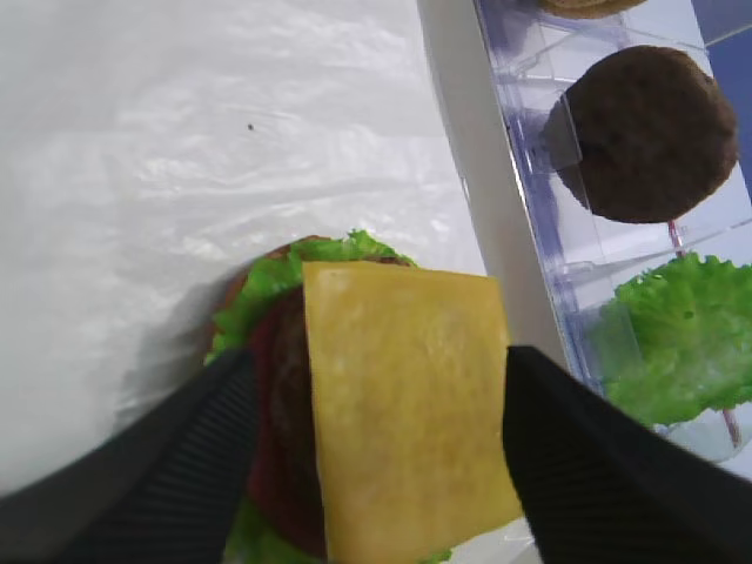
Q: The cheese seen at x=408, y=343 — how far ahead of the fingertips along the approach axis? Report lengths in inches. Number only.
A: 1.9
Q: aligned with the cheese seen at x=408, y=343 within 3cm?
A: yes
